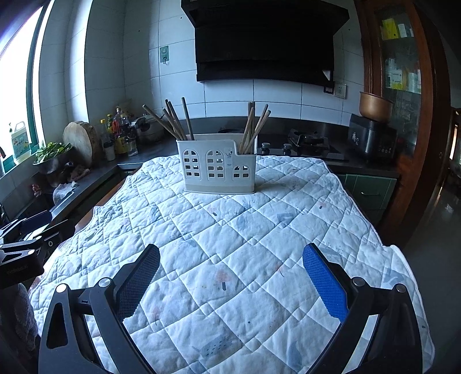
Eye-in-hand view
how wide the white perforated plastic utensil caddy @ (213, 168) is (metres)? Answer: My estimate is 0.187 metres.
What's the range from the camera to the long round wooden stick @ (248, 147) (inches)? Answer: The camera is 15.3 inches from the long round wooden stick @ (248, 147).
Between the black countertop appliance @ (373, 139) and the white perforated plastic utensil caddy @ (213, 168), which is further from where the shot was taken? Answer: Farther: the black countertop appliance
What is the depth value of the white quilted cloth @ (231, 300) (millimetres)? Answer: It's about 219 millimetres away.
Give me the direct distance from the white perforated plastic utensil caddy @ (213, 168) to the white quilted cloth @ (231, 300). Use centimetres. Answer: Somewhere around 30.4 centimetres.
